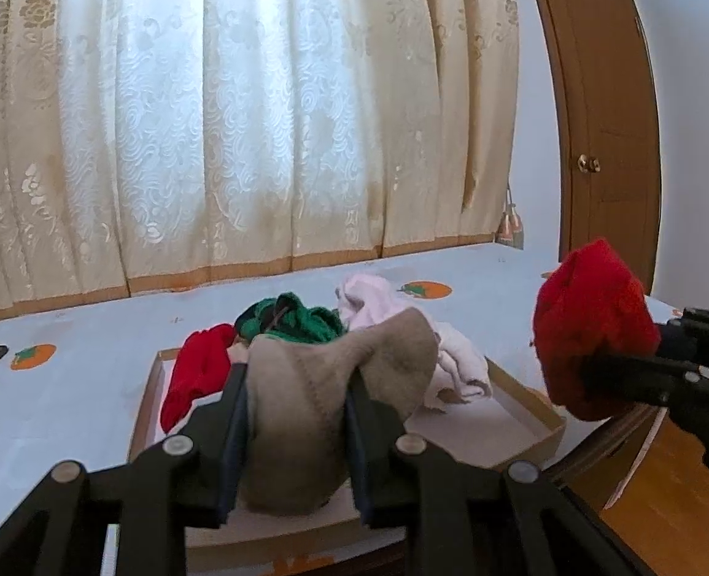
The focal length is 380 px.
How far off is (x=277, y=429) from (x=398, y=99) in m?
0.71

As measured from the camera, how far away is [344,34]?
59.0 centimetres

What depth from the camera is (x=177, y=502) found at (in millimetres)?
60

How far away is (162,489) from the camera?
5.8 cm

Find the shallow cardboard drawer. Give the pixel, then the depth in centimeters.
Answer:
(530, 400), 27.4 centimeters

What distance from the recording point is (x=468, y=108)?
718 millimetres

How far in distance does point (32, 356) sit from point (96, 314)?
161 mm

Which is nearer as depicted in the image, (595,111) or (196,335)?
(196,335)

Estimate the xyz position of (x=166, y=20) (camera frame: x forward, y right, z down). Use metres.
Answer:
(0.459, -0.299, -0.461)

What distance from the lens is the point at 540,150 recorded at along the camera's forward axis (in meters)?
0.92

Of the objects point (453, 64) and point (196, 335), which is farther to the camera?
point (453, 64)

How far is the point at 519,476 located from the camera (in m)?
0.07

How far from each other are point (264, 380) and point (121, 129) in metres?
0.60

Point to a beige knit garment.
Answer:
(337, 382)

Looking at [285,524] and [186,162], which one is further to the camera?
[186,162]

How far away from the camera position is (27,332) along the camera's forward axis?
1.475ft

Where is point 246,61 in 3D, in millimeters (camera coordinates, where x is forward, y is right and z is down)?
(545, -173, -395)

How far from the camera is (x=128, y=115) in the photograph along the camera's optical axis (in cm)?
48.9

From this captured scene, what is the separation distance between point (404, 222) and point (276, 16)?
0.48 metres
